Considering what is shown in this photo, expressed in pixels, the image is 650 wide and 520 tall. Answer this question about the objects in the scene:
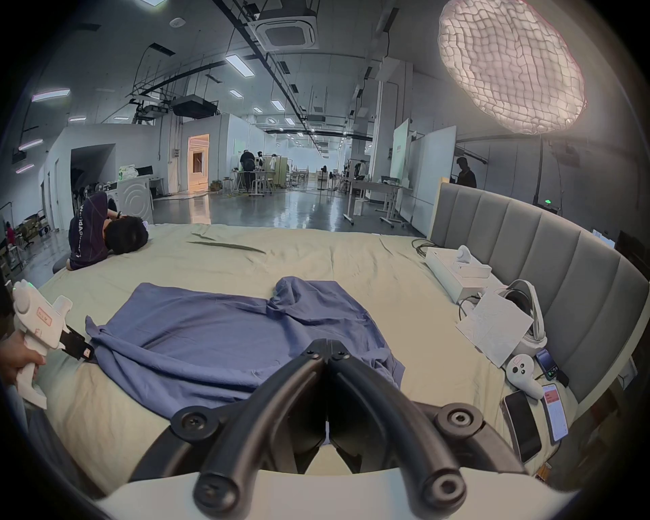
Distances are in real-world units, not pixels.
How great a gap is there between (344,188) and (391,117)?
2857 mm

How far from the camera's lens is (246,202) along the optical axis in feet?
14.120

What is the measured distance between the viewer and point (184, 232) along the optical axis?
838mm

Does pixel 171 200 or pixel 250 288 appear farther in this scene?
pixel 171 200

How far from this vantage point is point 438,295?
0.527 m

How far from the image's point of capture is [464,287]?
18.40 inches

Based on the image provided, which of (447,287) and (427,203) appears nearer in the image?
(447,287)

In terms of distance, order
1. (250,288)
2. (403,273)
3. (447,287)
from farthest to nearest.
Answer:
(403,273) > (447,287) > (250,288)

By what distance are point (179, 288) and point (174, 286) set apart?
3.0cm

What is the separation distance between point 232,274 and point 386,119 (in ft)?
20.758

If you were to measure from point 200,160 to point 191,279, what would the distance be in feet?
25.939

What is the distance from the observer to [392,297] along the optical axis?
1.666 feet

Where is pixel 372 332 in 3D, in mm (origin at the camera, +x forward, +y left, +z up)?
(380, -100, -151)

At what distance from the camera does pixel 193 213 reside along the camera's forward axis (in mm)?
3393

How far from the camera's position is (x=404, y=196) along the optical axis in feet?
12.695

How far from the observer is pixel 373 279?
0.586m

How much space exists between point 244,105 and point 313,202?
519.2 centimetres

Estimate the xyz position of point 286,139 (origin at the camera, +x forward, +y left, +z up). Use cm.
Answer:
(603.7, 138.5, 437.1)

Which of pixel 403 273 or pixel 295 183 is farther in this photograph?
pixel 295 183

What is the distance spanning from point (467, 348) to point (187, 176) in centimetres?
840.6

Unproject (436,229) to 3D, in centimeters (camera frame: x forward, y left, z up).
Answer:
(97.1, -63.2, 17.8)

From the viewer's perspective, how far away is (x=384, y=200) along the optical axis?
5383 millimetres

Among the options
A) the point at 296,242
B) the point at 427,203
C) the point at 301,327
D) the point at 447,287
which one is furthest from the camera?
the point at 427,203
